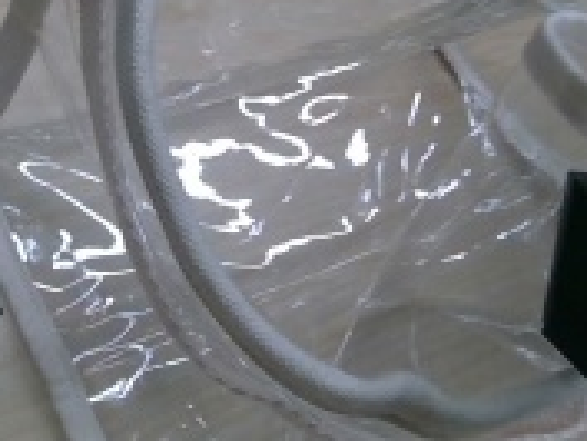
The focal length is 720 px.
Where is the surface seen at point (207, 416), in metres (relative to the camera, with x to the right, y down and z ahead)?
(-0.031, 0.069, 0.256)

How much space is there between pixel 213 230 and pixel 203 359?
5.5 cm

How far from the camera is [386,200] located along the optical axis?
32.4cm

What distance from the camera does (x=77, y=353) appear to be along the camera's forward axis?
247 millimetres

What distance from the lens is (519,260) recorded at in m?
0.34

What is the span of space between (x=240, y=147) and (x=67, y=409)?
0.13 m

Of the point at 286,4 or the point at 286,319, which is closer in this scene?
the point at 286,319

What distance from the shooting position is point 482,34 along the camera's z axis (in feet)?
1.29

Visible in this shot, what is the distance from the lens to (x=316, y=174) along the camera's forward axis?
31.6cm

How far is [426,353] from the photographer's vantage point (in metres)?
0.30

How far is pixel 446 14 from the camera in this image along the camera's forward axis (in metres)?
0.39

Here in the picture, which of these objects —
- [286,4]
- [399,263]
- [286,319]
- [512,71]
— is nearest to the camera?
[286,319]

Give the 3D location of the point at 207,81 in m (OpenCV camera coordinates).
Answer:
(-0.039, -0.062, 0.314)

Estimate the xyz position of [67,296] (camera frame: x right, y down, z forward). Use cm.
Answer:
(-8.1, 2.7, 25.3)

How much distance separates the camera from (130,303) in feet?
0.86

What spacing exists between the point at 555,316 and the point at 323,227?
0.676 ft

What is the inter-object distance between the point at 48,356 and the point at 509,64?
280mm

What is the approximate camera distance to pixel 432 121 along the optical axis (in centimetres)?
35.4

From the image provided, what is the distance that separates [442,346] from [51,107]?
186 millimetres

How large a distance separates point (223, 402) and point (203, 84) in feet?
0.45

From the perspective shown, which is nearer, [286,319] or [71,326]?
[71,326]

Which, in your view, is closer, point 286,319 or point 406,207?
point 286,319

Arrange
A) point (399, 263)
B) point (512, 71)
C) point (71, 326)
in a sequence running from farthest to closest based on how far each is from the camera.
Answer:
point (512, 71), point (399, 263), point (71, 326)
